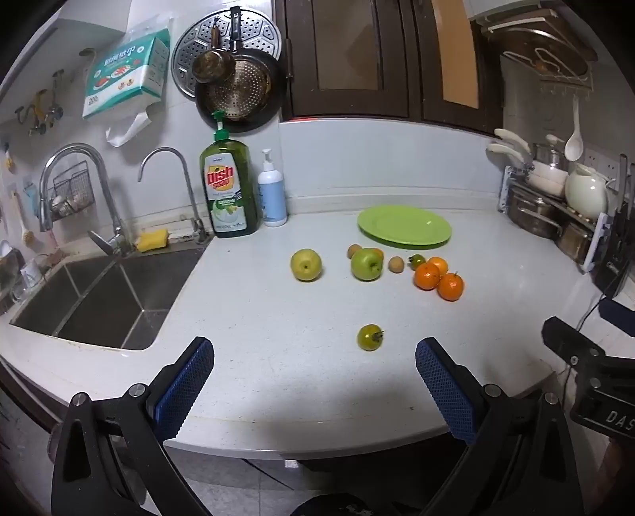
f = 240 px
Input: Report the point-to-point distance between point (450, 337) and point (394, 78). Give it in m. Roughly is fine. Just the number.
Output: 0.69
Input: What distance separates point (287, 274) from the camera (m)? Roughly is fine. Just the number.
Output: 0.41
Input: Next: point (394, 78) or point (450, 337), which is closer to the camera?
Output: point (450, 337)
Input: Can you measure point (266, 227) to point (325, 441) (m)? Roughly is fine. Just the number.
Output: 0.51
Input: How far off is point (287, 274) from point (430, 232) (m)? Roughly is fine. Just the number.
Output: 0.34
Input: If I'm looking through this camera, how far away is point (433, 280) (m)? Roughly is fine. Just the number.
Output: 0.34
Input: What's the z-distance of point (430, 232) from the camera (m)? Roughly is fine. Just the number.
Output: 0.51
